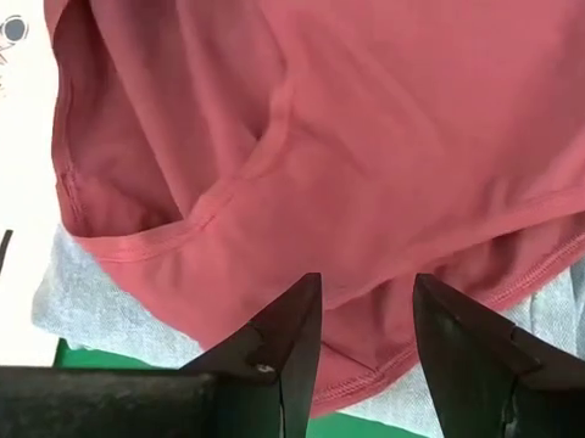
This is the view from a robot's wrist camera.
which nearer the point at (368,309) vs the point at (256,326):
the point at (256,326)
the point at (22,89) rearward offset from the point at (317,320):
0.159 m
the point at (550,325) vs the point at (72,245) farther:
the point at (72,245)
